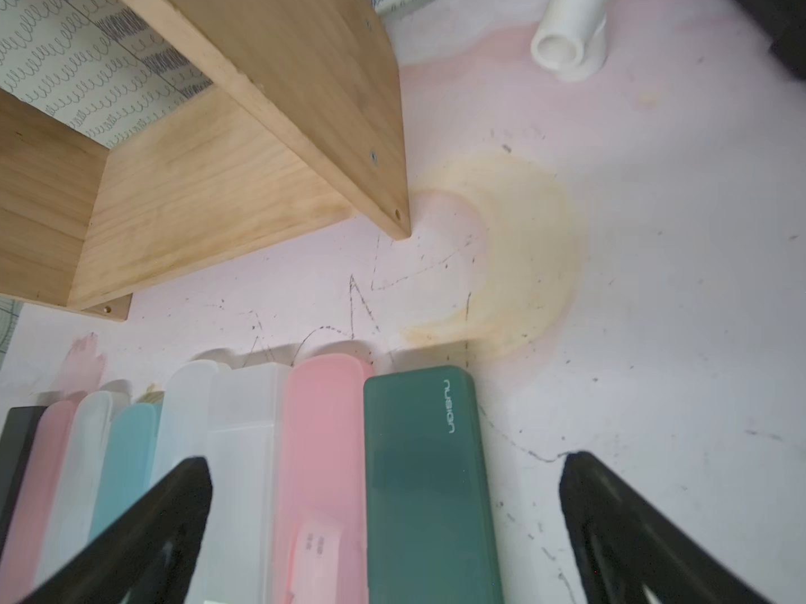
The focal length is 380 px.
How far ahead of your fingertips is the green case @ column 433, row 560, counting only the way the gripper faces? (Unit: m) 0.054 m
Is the gripper going to be short of the frosted pink pencil case @ column 321, row 541 even after moving 0.04 m in the direction it points? Return a boolean. true
What is the lateral distance, with direction, from the gripper tips to the green case @ column 433, row 560? (Unit: m) right: 0.028 m
Which side of the fingers is the frosted pink pencil case @ column 321, row 541 on, and how far over? (Unit: m) left: 0.041 m
